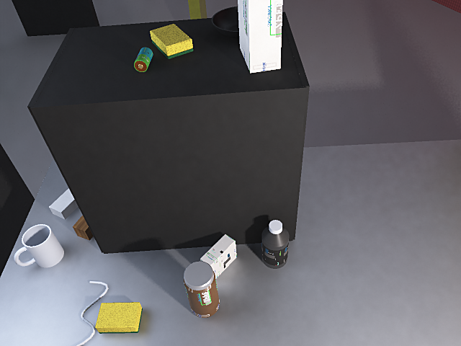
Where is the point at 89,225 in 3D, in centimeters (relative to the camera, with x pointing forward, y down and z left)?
(94.9, 12.7, 33.7)

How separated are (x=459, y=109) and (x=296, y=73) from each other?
6.572 feet

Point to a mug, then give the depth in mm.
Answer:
(42, 251), 964 mm

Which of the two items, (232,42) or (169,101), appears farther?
(232,42)

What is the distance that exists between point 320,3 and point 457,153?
8.747 ft

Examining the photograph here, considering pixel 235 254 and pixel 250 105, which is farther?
pixel 235 254

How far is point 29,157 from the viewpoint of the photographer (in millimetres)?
2237

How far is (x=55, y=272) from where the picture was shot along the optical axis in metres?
0.995

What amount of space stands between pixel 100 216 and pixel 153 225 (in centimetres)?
12.3

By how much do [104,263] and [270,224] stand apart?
0.438 meters

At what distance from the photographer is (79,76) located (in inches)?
30.27

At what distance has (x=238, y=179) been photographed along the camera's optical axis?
853 mm

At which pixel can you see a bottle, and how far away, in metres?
(274, 245), 0.901 metres

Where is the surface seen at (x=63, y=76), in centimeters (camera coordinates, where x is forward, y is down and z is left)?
(77.2, -18.8, 32.6)

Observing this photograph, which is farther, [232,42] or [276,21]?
[232,42]

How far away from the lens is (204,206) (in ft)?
2.987

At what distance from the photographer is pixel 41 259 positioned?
3.214ft

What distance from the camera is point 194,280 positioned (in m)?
0.804

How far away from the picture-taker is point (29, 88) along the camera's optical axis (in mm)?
2756
